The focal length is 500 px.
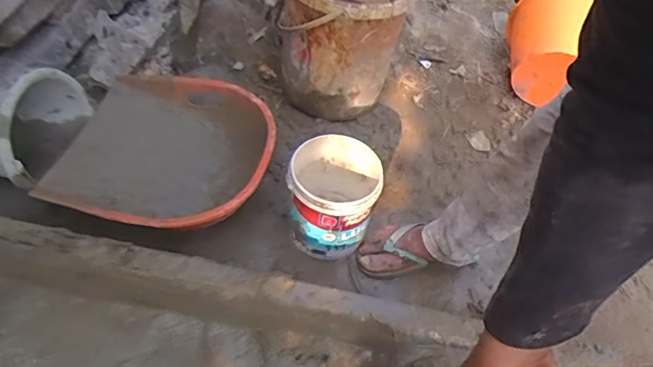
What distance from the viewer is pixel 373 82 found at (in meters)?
1.229

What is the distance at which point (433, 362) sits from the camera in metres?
0.808

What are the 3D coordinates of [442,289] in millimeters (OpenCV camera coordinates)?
(231, 212, 1005)

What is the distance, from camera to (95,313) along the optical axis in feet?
3.035

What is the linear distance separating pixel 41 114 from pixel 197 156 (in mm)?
374

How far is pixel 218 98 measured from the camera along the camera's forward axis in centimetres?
116.4

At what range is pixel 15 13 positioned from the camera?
1165 millimetres

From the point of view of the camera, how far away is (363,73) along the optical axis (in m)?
1.180

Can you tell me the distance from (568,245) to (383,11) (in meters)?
0.793

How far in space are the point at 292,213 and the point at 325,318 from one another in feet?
0.771

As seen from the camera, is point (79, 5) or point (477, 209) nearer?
point (477, 209)

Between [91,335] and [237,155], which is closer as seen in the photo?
[91,335]

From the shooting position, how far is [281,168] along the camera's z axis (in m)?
1.184

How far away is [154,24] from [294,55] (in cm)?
40.9

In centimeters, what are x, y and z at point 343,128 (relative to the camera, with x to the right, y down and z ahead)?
(4.2, -13.9, 127.5)

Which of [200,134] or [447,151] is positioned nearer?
[200,134]

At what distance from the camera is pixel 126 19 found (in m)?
1.417

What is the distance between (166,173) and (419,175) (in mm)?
586

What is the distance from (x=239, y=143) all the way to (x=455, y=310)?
58.8 centimetres

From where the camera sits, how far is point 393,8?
3.504 feet

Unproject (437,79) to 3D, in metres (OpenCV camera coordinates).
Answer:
(0.320, -0.300, 1.447)

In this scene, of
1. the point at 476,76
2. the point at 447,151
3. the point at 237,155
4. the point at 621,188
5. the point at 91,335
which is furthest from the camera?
the point at 476,76

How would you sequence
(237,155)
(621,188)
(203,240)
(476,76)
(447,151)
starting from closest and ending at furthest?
(621,188) < (203,240) < (237,155) < (447,151) < (476,76)
